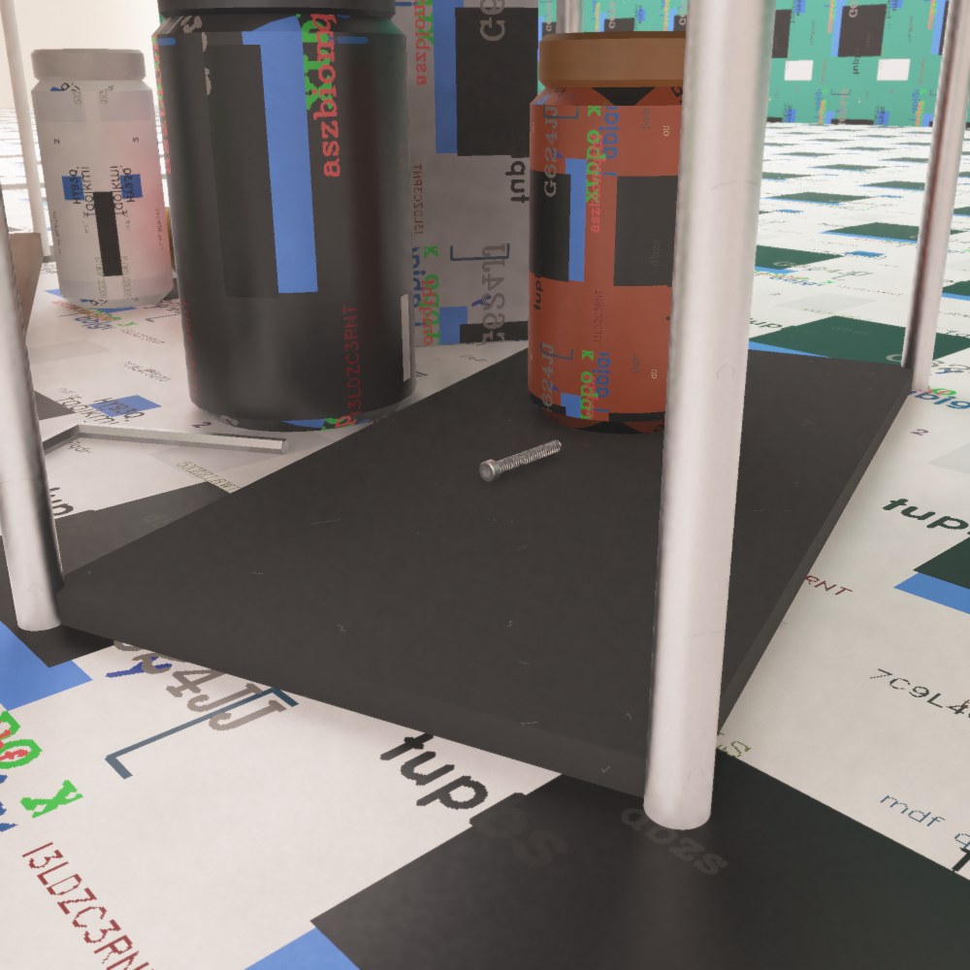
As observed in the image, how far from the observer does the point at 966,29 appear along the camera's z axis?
0.38 metres

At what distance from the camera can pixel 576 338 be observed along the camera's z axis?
13.45 inches

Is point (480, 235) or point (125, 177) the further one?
point (125, 177)

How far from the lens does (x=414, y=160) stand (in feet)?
1.55

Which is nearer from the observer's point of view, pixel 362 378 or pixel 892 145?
pixel 362 378

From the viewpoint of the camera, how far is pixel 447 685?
8.21 inches

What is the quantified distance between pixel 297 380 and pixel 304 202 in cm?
6.0

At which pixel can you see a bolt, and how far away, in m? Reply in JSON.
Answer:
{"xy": [520, 460], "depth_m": 0.319}

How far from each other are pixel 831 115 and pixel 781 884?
2793 millimetres

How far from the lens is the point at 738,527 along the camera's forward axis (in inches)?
11.04

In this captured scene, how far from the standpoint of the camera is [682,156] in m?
0.15

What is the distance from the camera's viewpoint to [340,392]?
37.8 cm

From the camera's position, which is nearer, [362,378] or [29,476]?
[29,476]

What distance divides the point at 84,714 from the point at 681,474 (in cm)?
13.0

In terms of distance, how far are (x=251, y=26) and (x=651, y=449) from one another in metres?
0.18

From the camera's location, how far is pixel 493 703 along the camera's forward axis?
202 mm

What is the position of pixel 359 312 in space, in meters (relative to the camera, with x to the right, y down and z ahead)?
(-0.043, -0.059, 0.372)

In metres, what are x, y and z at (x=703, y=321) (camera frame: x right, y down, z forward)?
(0.030, -0.023, 0.151)
